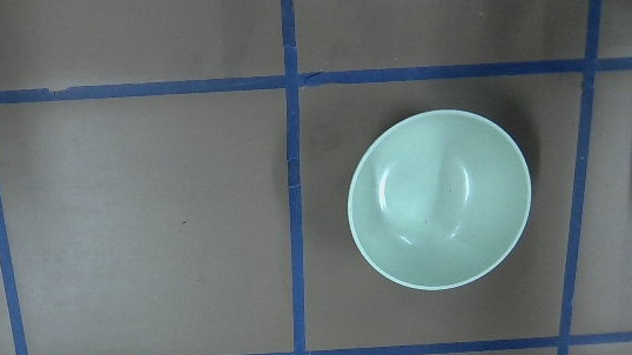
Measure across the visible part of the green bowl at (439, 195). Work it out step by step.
Physical span ~ 13.4 cm
Edges: (373, 266), (506, 133)
Span in pixels = sqrt((506 - 373)**2 + (266 - 133)**2) = 188 px
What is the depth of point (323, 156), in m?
0.45
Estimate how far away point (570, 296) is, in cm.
47.8
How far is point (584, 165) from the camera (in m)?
0.45
